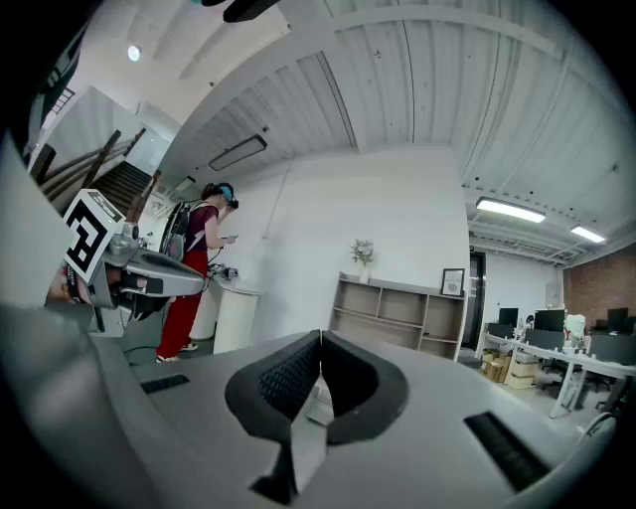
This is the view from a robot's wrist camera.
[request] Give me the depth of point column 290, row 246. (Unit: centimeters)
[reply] 157.1
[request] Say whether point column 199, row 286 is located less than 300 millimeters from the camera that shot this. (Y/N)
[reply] Y
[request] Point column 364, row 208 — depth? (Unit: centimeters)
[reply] 137.8
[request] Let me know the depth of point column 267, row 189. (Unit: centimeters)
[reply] 205.3
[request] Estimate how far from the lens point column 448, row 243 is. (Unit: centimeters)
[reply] 100.3
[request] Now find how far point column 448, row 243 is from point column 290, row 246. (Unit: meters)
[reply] 1.479
